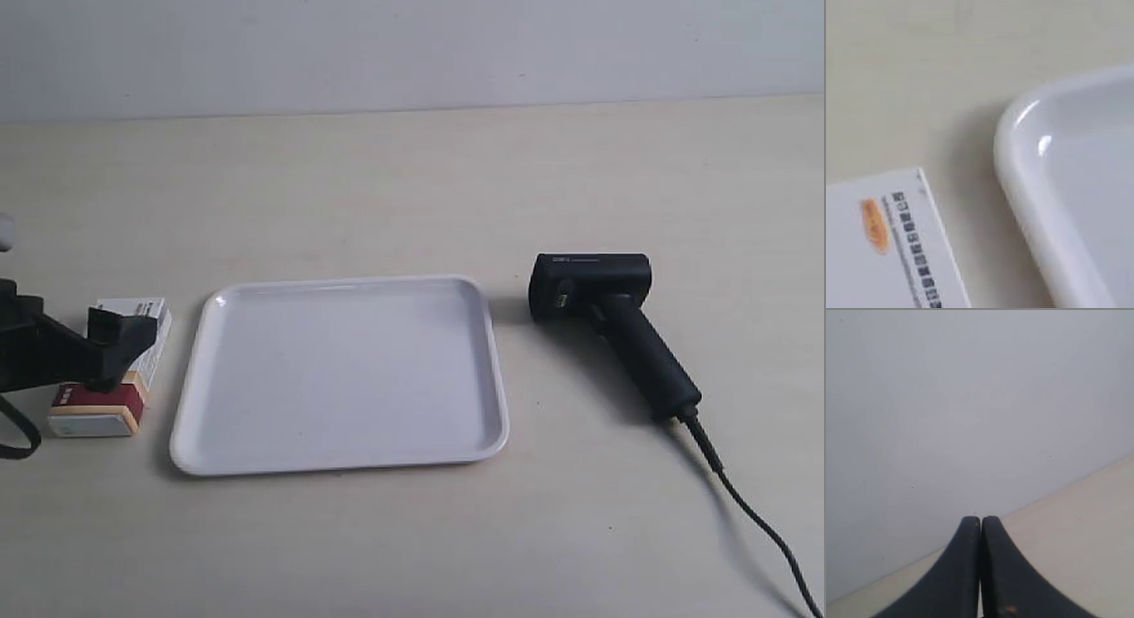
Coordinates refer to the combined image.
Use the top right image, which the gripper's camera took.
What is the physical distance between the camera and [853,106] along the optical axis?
0.235 metres

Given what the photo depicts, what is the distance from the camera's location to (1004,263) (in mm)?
213

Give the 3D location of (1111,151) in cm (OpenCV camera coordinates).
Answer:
(4.4, -0.1, 24.5)

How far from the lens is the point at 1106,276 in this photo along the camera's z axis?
217 millimetres

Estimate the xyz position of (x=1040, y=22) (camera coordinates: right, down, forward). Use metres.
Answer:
(0.023, -0.051, 0.274)

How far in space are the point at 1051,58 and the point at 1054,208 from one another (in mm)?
65

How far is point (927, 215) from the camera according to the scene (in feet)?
0.531

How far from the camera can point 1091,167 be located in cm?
24.0

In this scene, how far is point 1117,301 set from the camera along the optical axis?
21.2 cm

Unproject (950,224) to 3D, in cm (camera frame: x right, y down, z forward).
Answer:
(-0.9, 2.2, 21.8)

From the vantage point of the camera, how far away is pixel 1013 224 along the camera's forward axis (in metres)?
0.221

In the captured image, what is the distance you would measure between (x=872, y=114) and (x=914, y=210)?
0.081 metres

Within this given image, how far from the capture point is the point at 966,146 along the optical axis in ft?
0.770

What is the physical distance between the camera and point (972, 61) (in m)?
0.256
